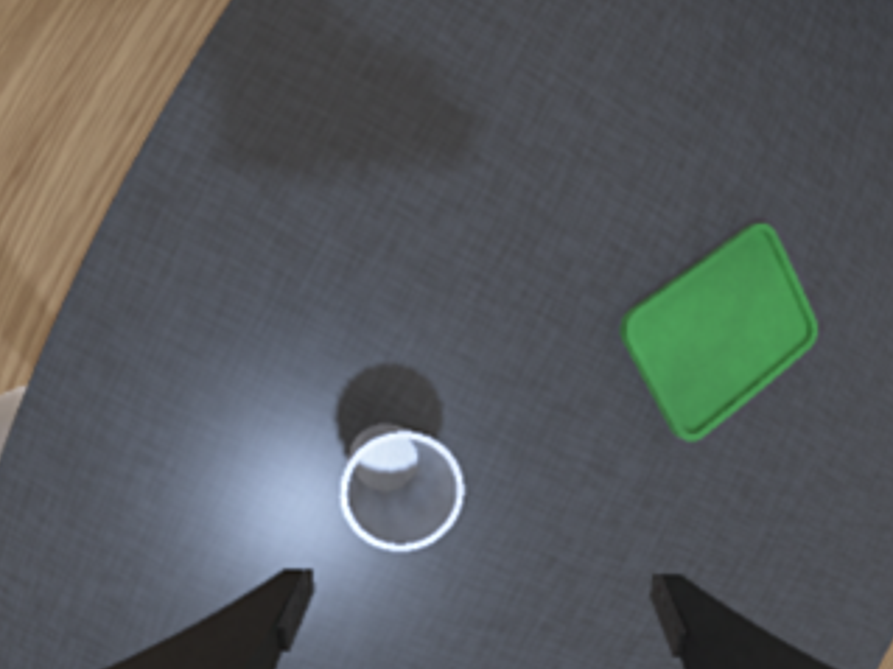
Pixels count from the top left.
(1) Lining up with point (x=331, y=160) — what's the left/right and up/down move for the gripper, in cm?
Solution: 10.0 cm to the left, then 10.6 cm up
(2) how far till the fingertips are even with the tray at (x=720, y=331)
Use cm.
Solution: approximately 37.5 cm
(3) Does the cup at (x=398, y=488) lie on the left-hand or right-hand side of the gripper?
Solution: left
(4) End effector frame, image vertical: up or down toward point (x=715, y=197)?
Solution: up
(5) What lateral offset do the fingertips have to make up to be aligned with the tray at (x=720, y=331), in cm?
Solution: 17.8 cm to the right
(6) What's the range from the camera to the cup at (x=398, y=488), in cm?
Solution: approximately 45.8 cm
